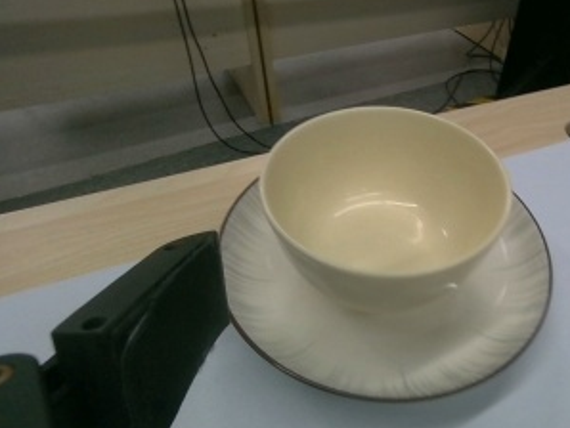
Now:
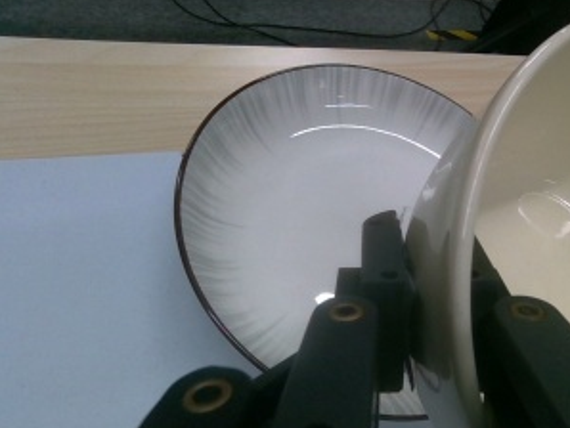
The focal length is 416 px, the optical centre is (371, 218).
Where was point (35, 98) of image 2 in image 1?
[121, 227]
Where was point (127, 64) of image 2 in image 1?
[182, 188]
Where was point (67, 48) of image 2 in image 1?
[141, 188]
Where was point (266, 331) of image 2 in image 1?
[298, 354]
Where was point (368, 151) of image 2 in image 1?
[369, 205]
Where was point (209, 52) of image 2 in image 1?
[240, 165]
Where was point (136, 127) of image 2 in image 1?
[192, 231]
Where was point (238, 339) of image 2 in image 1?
[270, 355]
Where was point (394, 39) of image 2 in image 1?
hidden
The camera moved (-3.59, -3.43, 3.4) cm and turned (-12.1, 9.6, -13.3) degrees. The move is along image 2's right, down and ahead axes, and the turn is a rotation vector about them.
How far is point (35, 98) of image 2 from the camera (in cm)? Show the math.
In image 1: (121, 227)
Lens distortion: small
With the camera's turn undone = (121, 227) rotated by (12.1, -9.6, 13.3) degrees = (20, 57)
Disparity in y = 57 − 98 = -41 px
Pixels from centre = 57 − 218 = -161 px
Depth = (focal length × move down − pixels from centre × move ahead) / disparity = (416 × (-3.43) − (-161) × 3.4) / (-41) = (-1426.88 − (-547.4)) / (-41) = -879.48 / (-41) = 21.5 cm
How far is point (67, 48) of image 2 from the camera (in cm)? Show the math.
In image 1: (141, 188)
Lens distortion: small
With the camera's turn undone = (141, 188) rotated by (12.1, -9.6, 13.3) degrees = (50, 16)
Disparity in y = 16 − 48 = -32 px
Pixels from centre = 16 − 218 = -202 px
Depth = (focal length × move down − pixels from centre × move ahead) / disparity = (416 × (-3.43) − (-202) × 3.4) / (-32) = (-1426.88 − (-686.8)) / (-32) = -740.08 / (-32) = 23.1 cm
